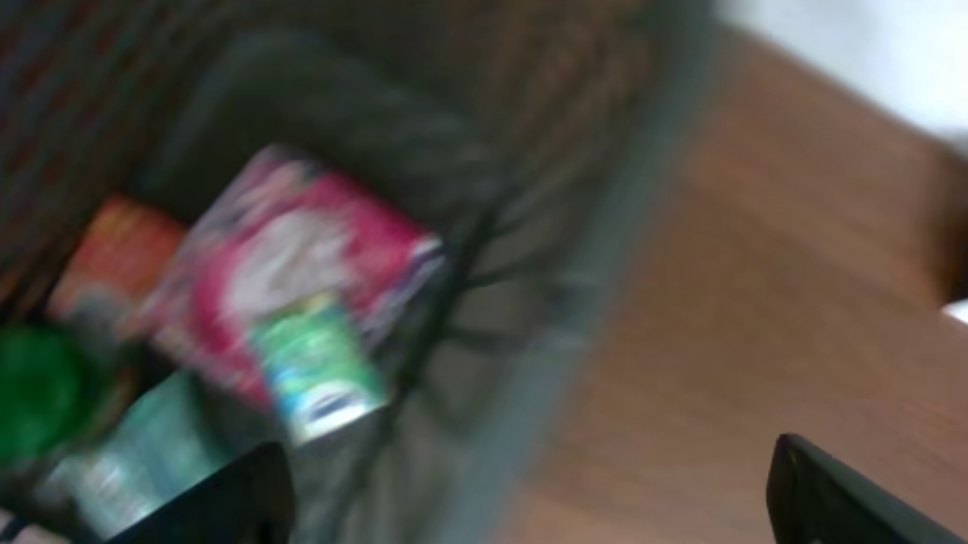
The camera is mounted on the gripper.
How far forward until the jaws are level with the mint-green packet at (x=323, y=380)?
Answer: ~0.196 m.
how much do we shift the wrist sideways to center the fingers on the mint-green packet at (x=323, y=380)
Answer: Left by 0.115 m.
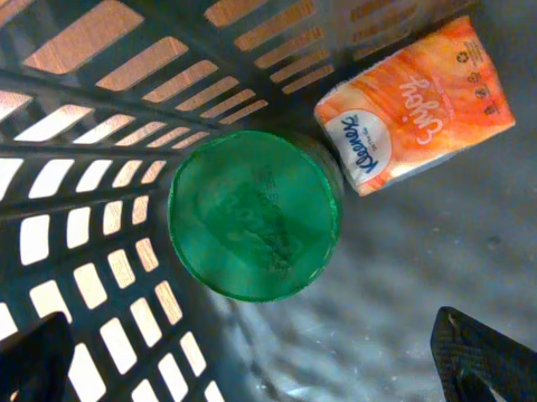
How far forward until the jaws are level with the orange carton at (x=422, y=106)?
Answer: ~0.093 m.
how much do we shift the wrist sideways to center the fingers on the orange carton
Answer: Right by 0.075 m.
